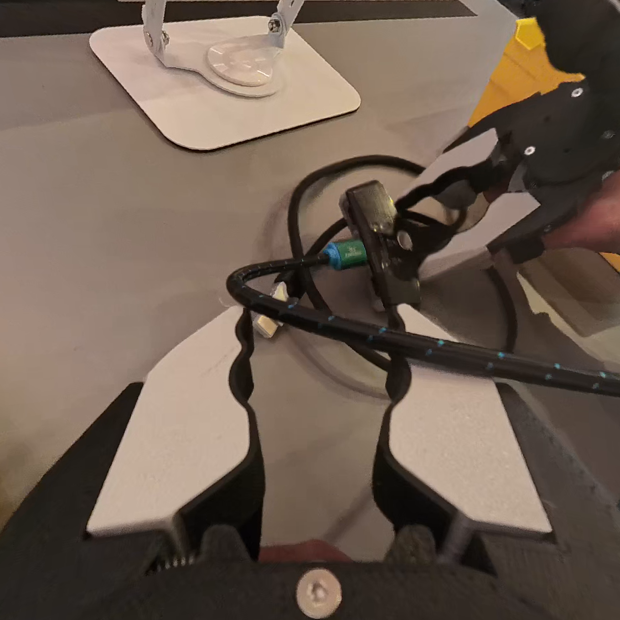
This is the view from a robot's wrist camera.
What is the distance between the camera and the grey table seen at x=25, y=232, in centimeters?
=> approximately 24.2 centimeters
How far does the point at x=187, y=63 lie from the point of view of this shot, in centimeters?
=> approximately 36.2 centimeters
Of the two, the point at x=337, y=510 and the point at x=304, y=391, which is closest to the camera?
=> the point at x=337, y=510
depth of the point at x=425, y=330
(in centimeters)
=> approximately 11.0 centimeters
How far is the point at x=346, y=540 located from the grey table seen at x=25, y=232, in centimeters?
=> approximately 27.0 centimeters
